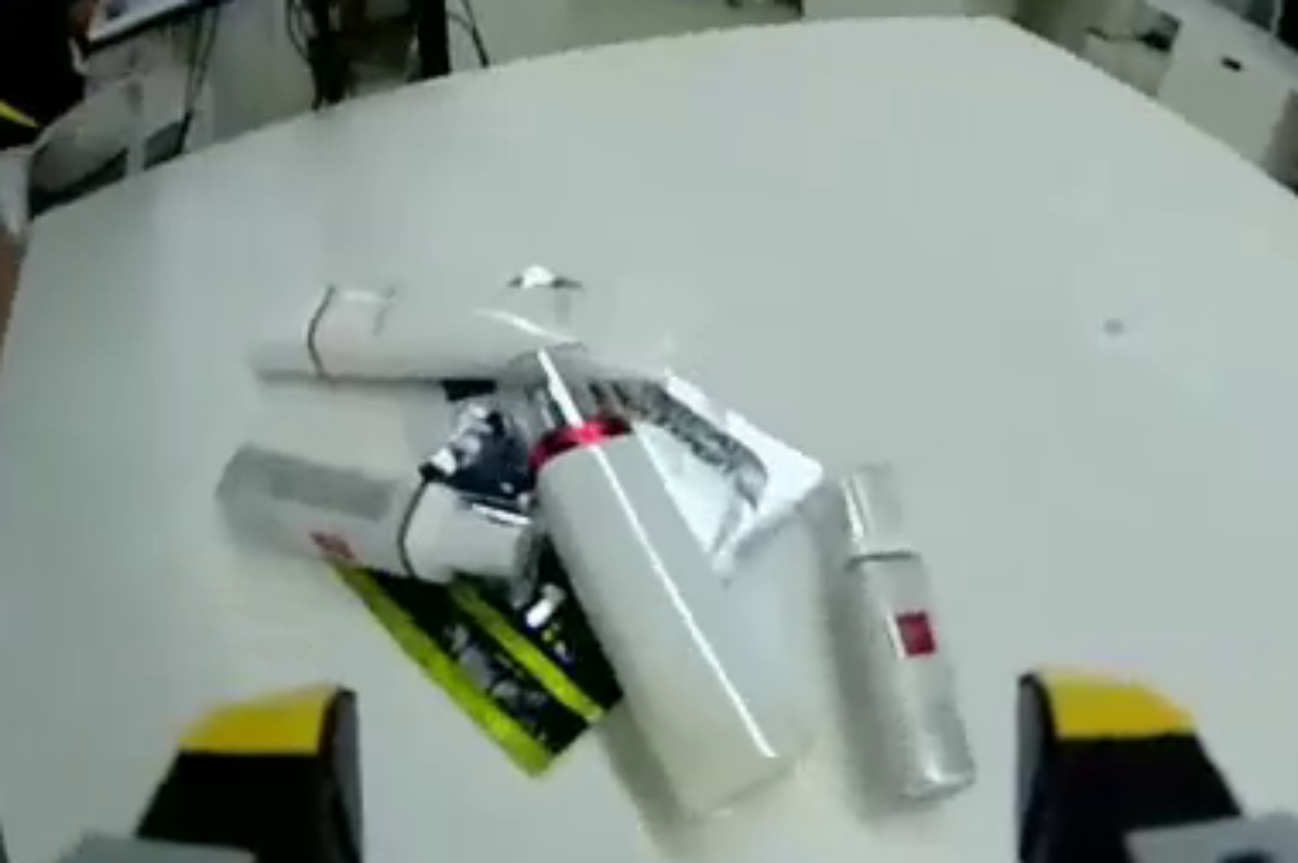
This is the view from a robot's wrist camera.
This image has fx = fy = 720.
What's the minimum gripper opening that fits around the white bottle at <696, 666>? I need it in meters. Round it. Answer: The estimated width of the white bottle at <696, 666> is 0.04m.
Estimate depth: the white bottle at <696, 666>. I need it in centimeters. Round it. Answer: The distance from the camera to the white bottle at <696, 666> is 18cm.
